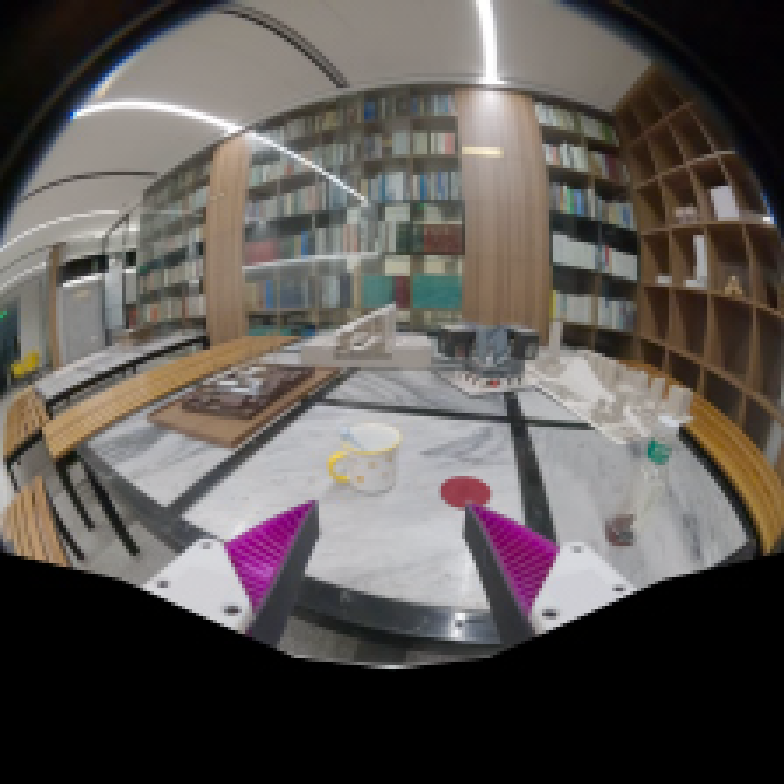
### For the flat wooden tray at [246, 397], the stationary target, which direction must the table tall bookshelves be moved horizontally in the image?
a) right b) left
b

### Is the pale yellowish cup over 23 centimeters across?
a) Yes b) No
b

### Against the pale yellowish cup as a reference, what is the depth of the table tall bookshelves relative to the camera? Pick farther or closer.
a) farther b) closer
a

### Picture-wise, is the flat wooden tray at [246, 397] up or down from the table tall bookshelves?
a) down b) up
a

